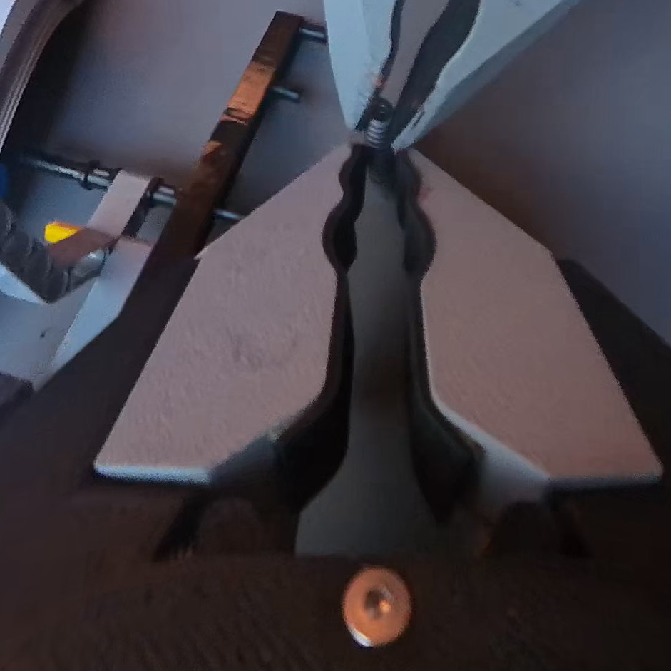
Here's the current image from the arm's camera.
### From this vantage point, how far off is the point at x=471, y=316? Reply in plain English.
85 millimeters.

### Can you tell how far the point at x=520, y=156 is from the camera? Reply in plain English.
It's about 163 millimeters away.

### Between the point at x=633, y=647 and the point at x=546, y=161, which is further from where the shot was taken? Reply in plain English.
The point at x=546, y=161 is further away.

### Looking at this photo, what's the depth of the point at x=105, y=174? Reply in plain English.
It's roughly 135 millimeters from the lens.

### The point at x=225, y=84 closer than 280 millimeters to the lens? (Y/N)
Y

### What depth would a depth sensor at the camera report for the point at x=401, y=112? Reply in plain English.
It's 122 millimeters away.

